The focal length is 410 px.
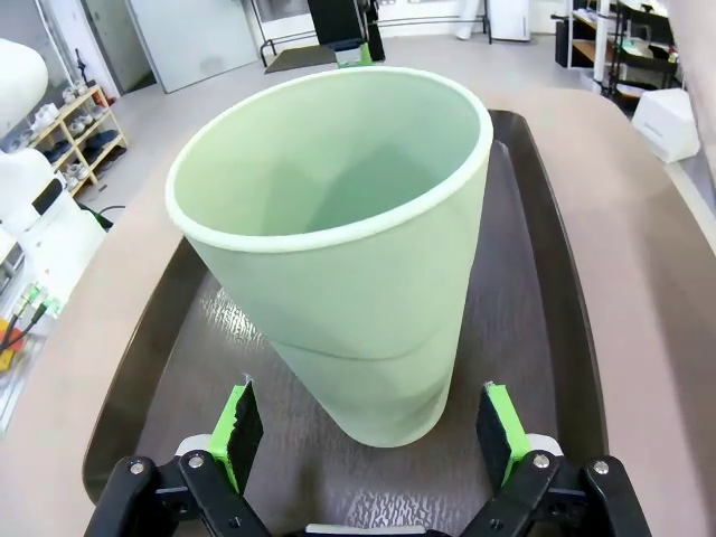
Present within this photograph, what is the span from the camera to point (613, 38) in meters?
1.800

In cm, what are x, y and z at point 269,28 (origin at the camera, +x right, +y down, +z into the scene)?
(-88.2, -233.6, 324.1)

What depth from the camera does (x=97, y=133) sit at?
8.643ft

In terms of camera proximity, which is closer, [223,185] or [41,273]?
[223,185]

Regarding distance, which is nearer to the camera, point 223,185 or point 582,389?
point 223,185

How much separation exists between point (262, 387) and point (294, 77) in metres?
3.270

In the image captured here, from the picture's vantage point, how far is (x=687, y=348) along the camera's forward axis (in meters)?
0.193

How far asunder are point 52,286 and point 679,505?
70.9 cm

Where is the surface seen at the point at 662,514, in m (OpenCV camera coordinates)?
(0.151, 0.119, 0.139)

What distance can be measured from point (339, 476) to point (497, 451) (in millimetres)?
110

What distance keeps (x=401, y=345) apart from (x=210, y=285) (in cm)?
22.7

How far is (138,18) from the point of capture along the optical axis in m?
2.926

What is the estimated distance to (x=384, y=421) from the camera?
15.8 cm

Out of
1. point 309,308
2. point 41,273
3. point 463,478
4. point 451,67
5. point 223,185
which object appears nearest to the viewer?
point 309,308

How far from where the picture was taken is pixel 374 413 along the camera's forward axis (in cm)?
15.0

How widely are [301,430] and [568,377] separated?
148 millimetres

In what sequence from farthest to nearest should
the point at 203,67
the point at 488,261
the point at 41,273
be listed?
the point at 203,67 → the point at 41,273 → the point at 488,261

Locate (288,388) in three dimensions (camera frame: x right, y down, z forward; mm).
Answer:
(-44, 65, 229)

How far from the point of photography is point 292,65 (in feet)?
10.387

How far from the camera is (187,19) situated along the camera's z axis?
305.6cm

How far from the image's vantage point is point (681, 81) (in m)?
1.673

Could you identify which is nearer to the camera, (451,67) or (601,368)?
(601,368)

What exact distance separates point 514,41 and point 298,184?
11.841 ft
